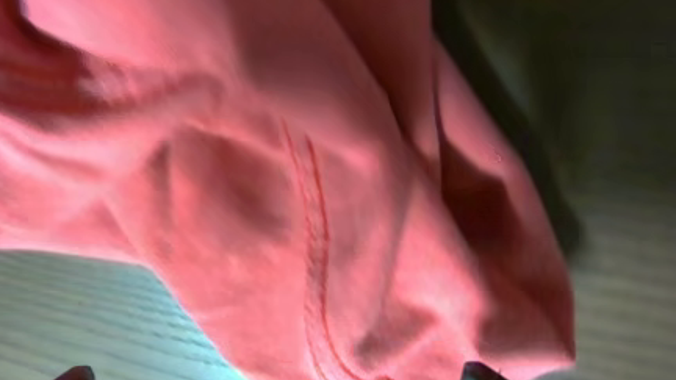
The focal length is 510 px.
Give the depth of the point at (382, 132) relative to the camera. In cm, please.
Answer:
10.2
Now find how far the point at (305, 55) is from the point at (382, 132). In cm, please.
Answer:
2.1
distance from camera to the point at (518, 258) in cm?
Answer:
11.6
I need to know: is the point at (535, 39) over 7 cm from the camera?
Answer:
yes
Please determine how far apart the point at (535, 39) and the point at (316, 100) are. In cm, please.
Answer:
4.7
